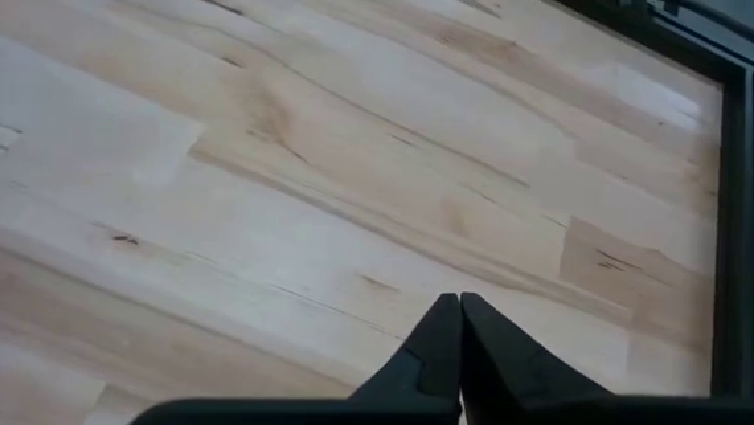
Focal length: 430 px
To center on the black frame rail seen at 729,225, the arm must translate right.
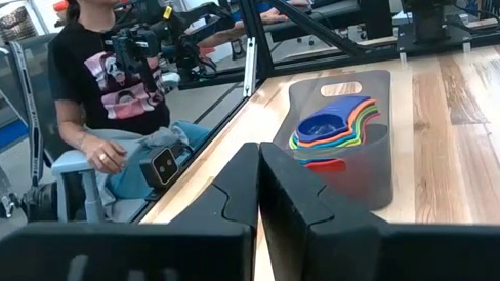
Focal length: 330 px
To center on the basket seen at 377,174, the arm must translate right.
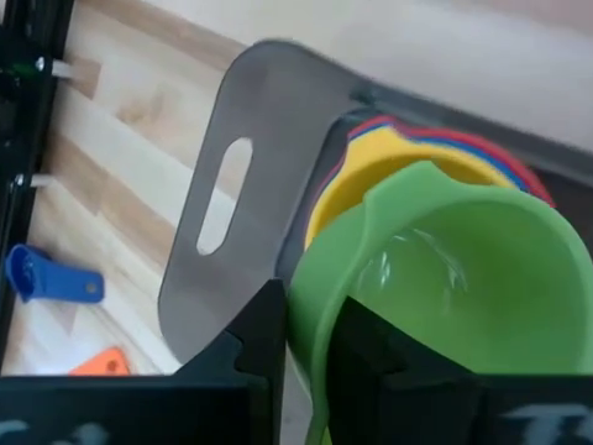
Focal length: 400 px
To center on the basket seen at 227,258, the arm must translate left.
